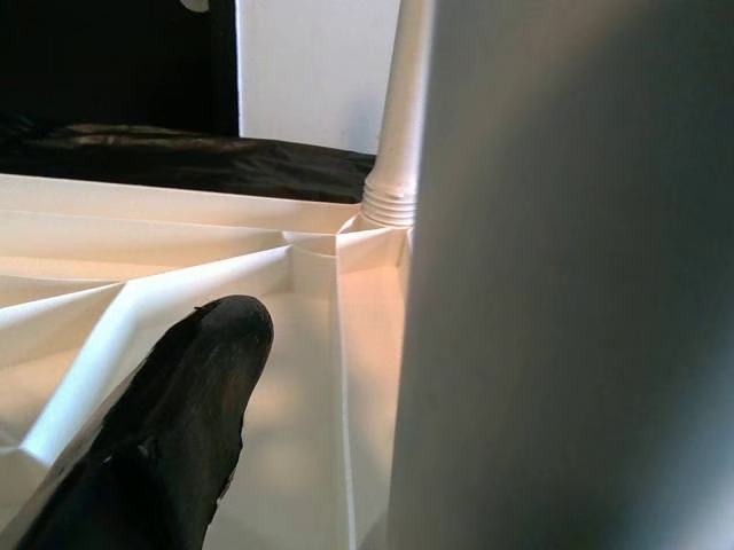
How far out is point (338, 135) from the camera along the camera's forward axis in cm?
58.9

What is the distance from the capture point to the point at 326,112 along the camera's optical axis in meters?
0.579

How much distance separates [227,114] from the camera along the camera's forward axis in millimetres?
580

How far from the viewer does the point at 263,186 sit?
1.493 feet

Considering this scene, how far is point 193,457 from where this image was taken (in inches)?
2.58

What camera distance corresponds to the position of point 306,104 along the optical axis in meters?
0.577

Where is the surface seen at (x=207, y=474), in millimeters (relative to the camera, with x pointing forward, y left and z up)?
(71, 25, -32)

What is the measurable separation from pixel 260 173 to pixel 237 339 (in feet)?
1.389

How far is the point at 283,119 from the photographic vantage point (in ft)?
1.915

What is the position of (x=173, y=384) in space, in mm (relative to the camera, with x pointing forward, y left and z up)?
(66, 28, -17)

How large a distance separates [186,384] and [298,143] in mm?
542

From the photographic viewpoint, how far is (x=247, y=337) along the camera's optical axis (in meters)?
0.088

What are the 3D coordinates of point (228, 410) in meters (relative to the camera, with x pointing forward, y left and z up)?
(0.078, 0.023, -0.024)

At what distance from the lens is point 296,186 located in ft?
1.497

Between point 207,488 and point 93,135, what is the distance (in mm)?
597

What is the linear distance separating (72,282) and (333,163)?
13.30 inches
